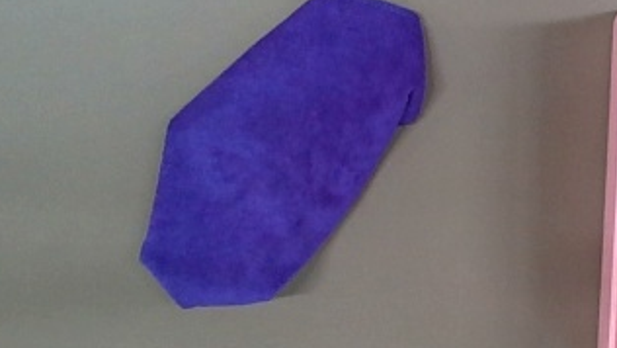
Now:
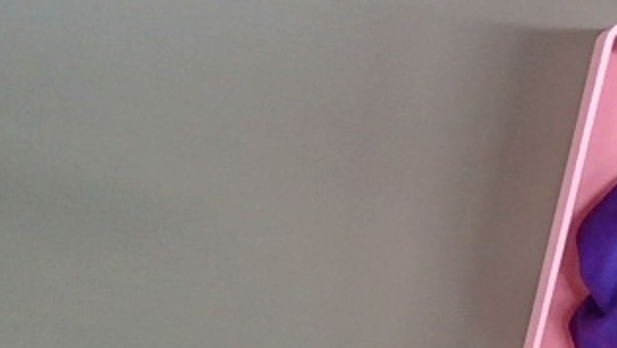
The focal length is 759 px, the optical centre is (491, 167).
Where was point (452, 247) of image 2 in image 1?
[509, 252]
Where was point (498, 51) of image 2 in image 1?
[520, 53]
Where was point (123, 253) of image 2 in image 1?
[195, 316]
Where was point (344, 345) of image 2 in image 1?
out of view
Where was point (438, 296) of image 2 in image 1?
[505, 302]
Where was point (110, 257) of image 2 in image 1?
[183, 322]
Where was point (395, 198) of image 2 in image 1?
[445, 215]
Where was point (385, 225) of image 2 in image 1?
[441, 243]
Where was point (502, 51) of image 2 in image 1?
[523, 52]
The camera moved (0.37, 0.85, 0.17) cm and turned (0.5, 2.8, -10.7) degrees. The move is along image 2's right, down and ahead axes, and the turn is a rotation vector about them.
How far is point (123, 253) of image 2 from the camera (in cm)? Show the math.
Match in image 1: (195, 316)
Lens distortion: small
Without the rotation = (195, 316) rotated by (-0.5, -2.8, 10.7) degrees = (127, 264)
Parallax in y = 264 − 253 = 11 px
Pixels from centre = 264 − 167 = 97 px
Depth = (focal length × move down − pixels from centre × move ahead) / parallax = (759 × 0.85 − 97 × 0.17) / 11 = (645.15 − 16.49) / 11 = 628.66 / 11 = 57.2 cm
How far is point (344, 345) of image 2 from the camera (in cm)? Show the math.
Match in image 1: out of view, so can't triangulate
Depth ≈ 59.9 cm
